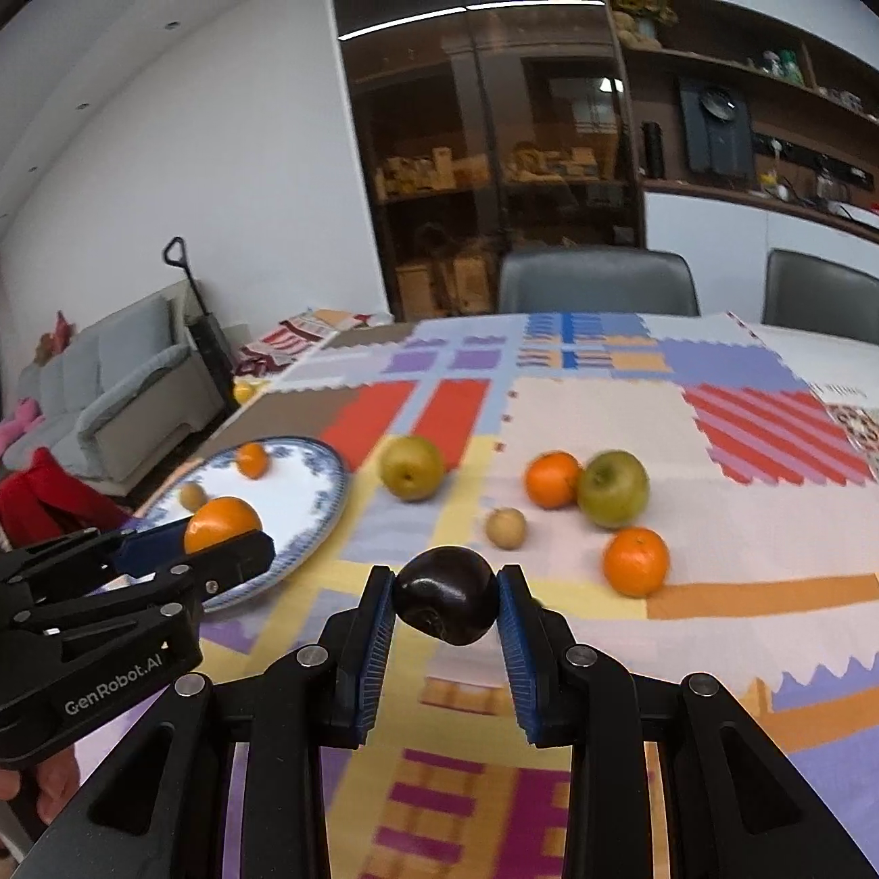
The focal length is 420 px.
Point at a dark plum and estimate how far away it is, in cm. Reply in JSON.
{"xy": [445, 596], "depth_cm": 10.7}
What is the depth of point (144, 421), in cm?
156.9
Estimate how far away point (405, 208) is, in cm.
122.3
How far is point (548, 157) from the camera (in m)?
1.105
